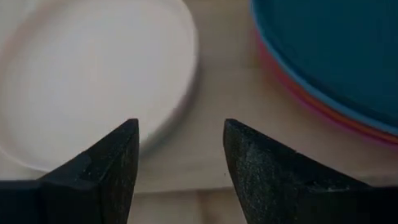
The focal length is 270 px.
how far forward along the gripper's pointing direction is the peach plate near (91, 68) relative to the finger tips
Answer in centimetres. About 13 cm
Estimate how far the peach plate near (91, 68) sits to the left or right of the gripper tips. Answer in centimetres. Left 7 cm
